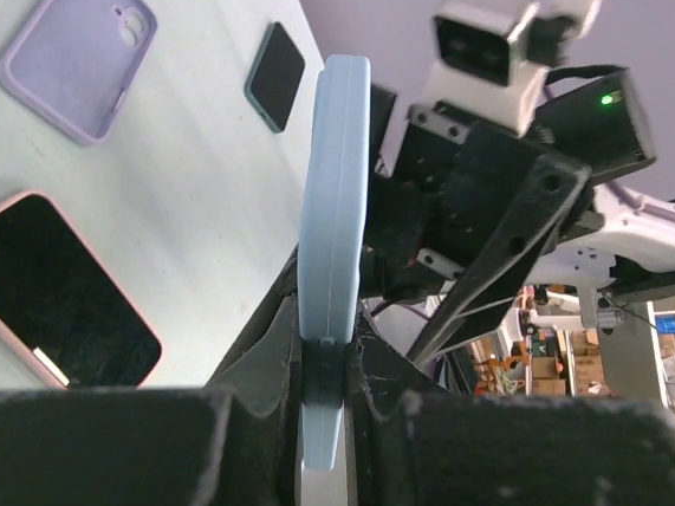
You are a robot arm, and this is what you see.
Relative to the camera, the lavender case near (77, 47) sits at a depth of 0.33m.
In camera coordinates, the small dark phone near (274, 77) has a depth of 0.56m.
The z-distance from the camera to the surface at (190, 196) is 0.42m.
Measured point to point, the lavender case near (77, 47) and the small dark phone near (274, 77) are 0.26m apart.
